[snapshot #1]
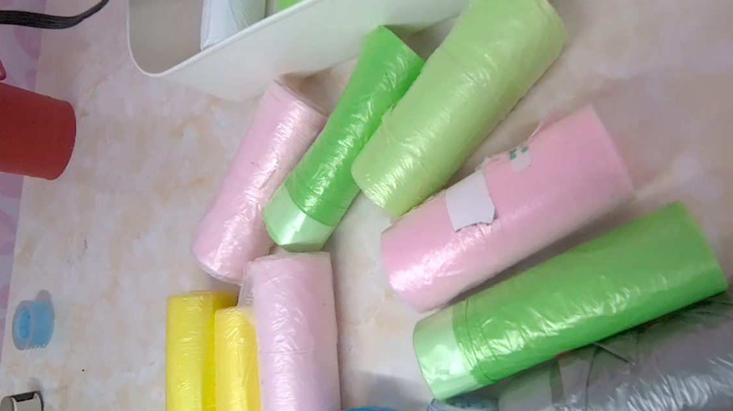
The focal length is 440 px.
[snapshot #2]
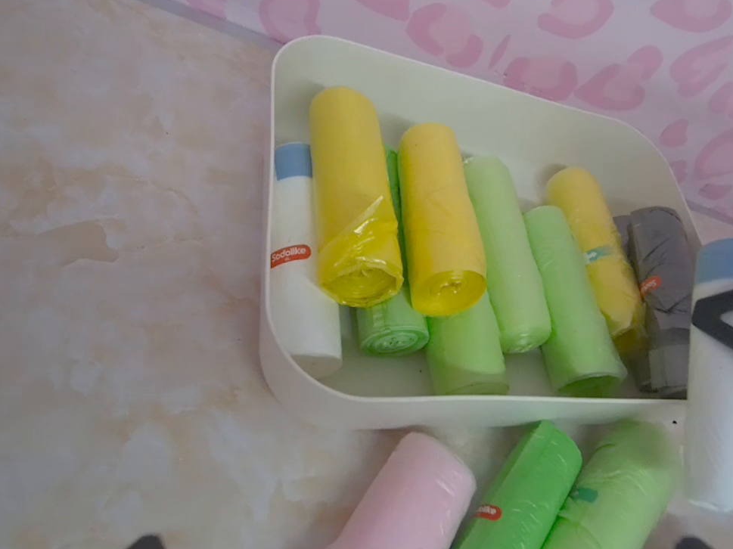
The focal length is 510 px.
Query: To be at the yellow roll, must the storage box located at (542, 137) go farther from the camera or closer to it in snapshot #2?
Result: Closer
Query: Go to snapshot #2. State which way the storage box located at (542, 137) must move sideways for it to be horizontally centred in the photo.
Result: Left
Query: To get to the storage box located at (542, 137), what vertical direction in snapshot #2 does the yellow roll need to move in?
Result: Up
